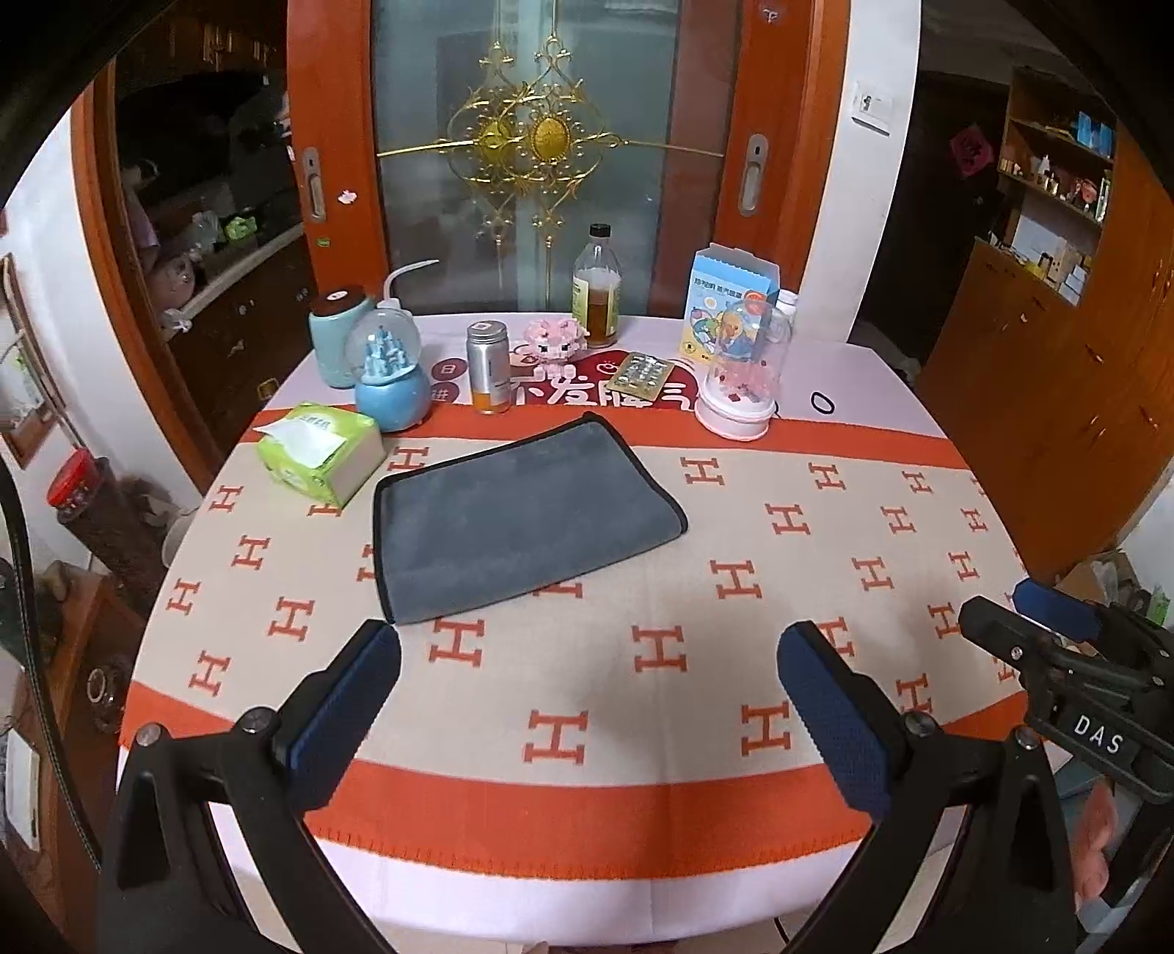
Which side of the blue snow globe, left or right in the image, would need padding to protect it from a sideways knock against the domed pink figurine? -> right
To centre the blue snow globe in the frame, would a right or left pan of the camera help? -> left
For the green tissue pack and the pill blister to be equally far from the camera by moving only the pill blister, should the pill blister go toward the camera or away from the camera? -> toward the camera
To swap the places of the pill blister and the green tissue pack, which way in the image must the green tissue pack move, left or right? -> right
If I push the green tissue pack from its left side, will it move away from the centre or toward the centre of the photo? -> toward the centre
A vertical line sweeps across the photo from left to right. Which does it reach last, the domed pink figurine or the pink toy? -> the domed pink figurine
